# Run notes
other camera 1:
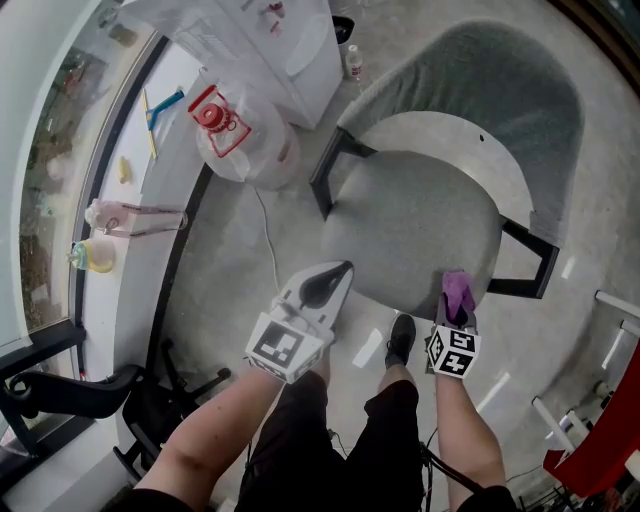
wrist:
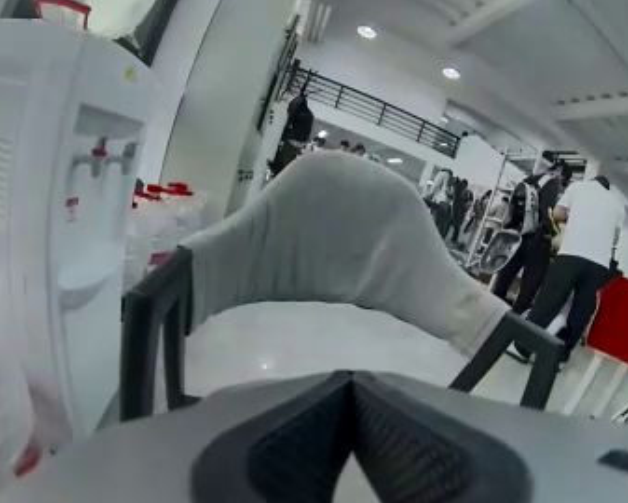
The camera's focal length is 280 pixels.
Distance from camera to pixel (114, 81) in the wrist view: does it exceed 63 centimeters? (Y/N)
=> N.
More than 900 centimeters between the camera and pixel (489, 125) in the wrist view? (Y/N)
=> N.
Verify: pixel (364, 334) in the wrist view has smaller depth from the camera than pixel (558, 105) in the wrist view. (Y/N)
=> Y.
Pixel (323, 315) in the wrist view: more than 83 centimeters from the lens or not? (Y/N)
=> Y.
